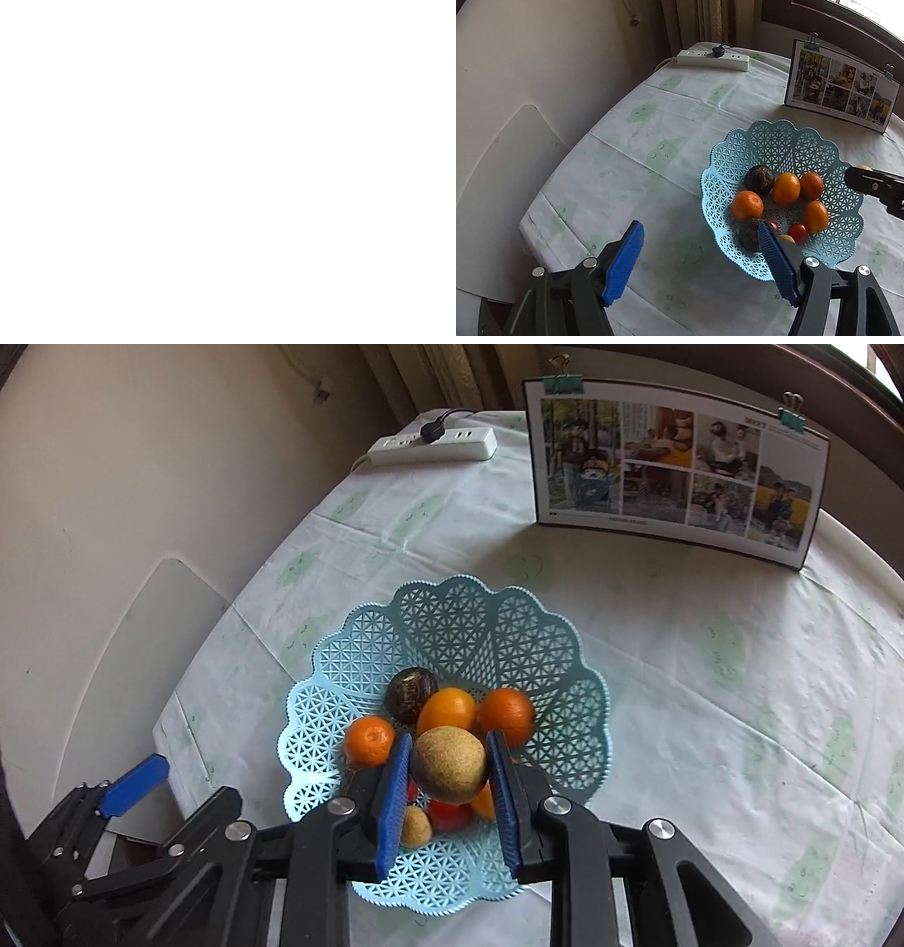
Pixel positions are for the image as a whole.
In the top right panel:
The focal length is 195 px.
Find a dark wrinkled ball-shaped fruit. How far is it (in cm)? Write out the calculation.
Location: (759, 179)
Edges: (746, 173), (773, 185)
Size in the image = √((773 − 746)² + (185 − 173)²) = 30 px
Actual size ≈ 4.0 cm
Distance from the camera = focal length × actual size ÷ size in the image = 195 × 4.0 ÷ 30 = 26.0 cm
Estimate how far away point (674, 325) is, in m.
0.18
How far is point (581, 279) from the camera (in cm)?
6.0
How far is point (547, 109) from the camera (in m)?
0.45
